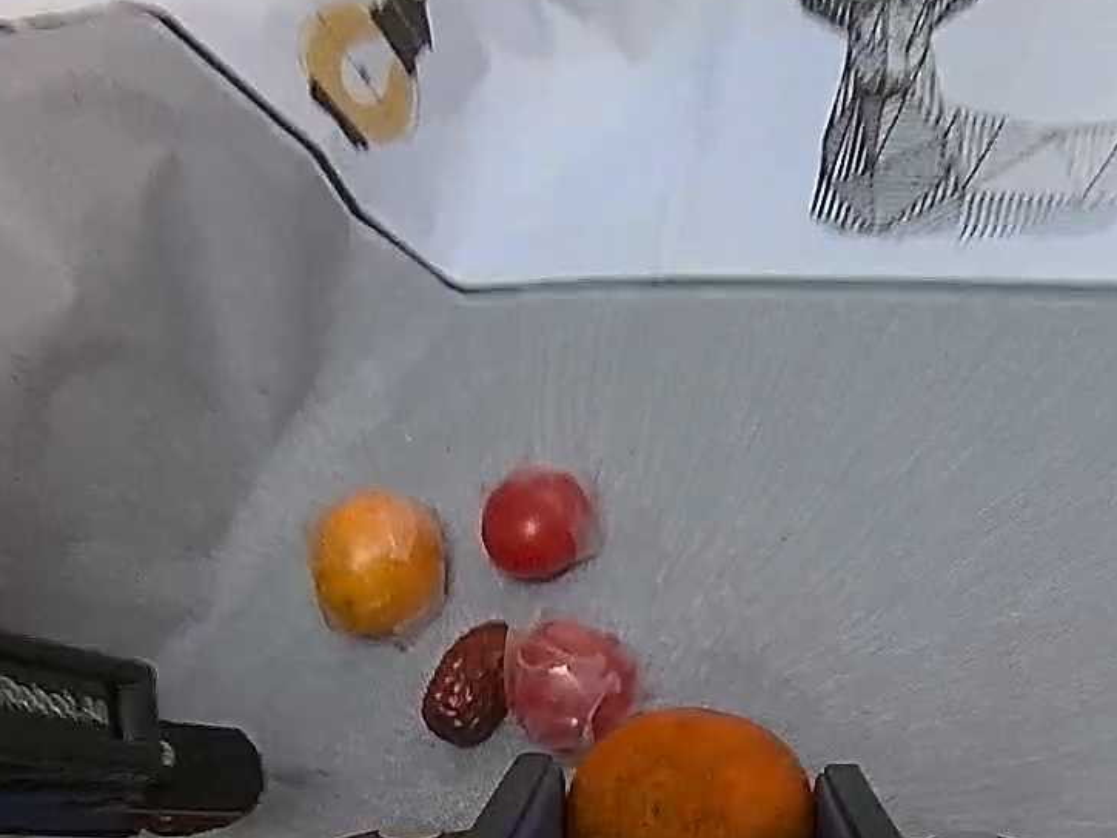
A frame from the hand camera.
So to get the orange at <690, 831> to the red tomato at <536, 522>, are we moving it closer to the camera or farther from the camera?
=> farther
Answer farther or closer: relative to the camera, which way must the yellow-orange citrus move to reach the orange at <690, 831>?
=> closer
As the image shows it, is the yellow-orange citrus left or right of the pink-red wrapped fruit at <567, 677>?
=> left
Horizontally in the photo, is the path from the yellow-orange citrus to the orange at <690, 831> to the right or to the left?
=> right
